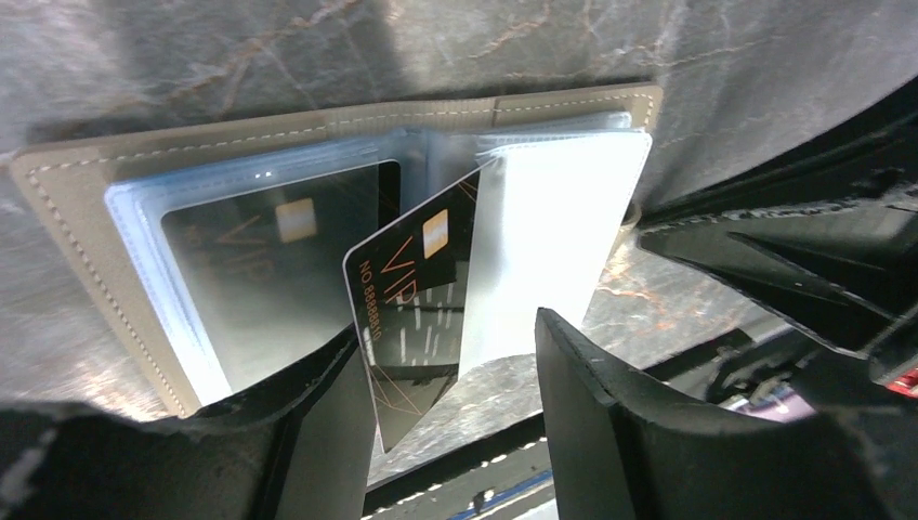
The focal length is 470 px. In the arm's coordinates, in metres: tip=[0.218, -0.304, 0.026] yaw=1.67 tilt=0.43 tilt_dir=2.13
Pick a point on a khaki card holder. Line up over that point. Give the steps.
Khaki card holder: at (76, 205)
Where the gripper would land: (460, 319)
Offset right in the picture ~ -0.083 m
Offset up in the picture ~ 0.054 m
Picture right, in the arm's axes = (cos(yaw), sin(yaw)) = (cos(1.67), sin(1.67)) = (-0.099, 0.995)
Picture up, in the arm's axes = (-sin(yaw), cos(yaw)) = (-0.995, -0.099)
Move = offset right * picture right + offset up * picture up = -0.083 * (-0.099, 0.995) + 0.054 * (-0.995, -0.099) = (-0.046, -0.088) m
Goal = tip + move = (0.218, -0.304) + (-0.046, -0.088) = (0.172, -0.392) m
Length of the move = sqrt((-0.046)**2 + (-0.088)**2) = 0.099 m
Lined up before moving (within 0.02 m)? 0.099 >= 0.02, so no
